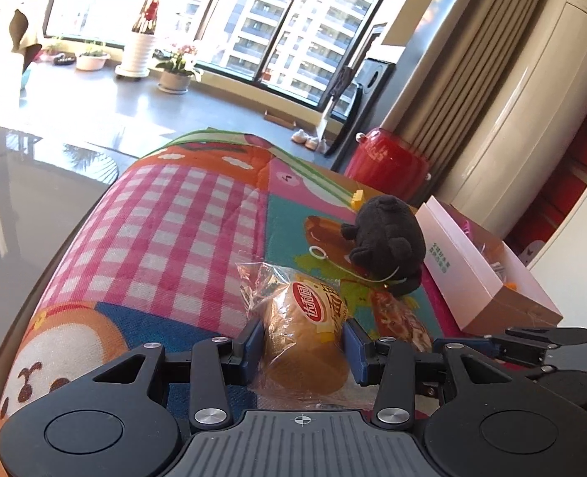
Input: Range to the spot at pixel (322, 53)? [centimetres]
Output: It's roughly 246.8 cm from the lens.
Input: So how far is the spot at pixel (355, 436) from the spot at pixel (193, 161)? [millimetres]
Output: My estimate is 333 mm.
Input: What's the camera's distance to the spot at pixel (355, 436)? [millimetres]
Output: It's 52 mm away.
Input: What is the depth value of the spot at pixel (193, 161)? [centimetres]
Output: The spot at pixel (193, 161) sits about 33.4 cm away.
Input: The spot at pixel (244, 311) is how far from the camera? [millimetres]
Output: 205 mm from the camera.
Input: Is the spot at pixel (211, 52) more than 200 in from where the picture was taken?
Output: No
